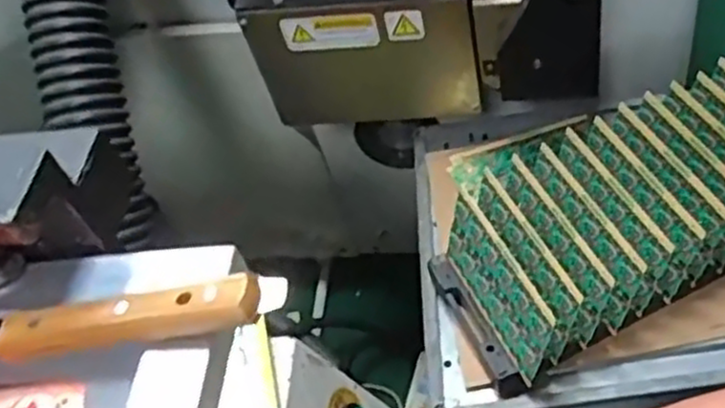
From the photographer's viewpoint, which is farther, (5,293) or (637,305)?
(637,305)

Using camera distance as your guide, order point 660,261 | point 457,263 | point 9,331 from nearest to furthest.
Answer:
point 9,331 < point 660,261 < point 457,263

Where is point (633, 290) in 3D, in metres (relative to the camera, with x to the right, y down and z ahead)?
(0.246, 0.078, 0.641)

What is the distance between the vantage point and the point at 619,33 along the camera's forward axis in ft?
3.604

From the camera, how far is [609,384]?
26.36 inches

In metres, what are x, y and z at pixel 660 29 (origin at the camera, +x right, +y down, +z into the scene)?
(0.450, -0.263, 1.083)

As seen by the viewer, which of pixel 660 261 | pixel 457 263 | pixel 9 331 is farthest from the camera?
pixel 457 263

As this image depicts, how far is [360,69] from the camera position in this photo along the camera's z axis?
872mm

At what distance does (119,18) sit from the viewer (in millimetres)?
1127

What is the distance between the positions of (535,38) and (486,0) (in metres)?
0.063

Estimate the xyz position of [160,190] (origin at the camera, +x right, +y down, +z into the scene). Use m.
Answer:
(-0.318, -0.018, 1.329)

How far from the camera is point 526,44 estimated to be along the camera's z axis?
778 mm

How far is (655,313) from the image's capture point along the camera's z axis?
2.288ft

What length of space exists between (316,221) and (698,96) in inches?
31.08

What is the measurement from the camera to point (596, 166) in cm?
70.6

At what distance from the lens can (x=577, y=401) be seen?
0.673 meters

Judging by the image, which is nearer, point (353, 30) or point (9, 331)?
point (9, 331)

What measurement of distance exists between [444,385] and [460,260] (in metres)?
0.125

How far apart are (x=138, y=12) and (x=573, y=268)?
28.79 inches

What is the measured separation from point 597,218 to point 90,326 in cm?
46.7

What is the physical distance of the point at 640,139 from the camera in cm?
72.4

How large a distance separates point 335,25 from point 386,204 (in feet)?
1.860

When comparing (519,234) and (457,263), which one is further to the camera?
(457,263)
